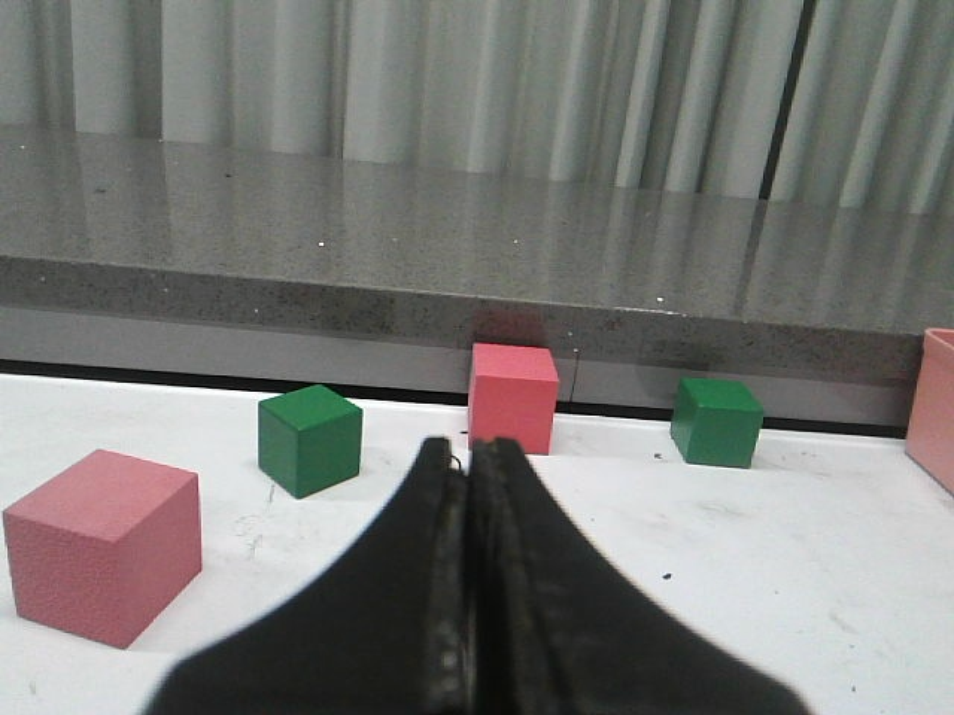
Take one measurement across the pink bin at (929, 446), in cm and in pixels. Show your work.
True span ≈ 10.7 cm
Edges: (930, 329), (930, 472)
Apparent span = 472 − 329 = 143 px
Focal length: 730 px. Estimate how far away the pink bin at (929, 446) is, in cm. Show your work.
Distance from the camera = focal length × true span / apparent span = 730 × 10.7 / 143 = 54.6 cm
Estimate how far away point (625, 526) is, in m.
0.457
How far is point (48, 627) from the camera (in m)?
0.336
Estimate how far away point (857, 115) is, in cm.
115.4
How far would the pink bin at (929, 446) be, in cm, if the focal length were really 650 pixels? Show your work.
Distance from the camera = focal length × true span / apparent span = 650 × 10.7 / 143 = 48.6 cm
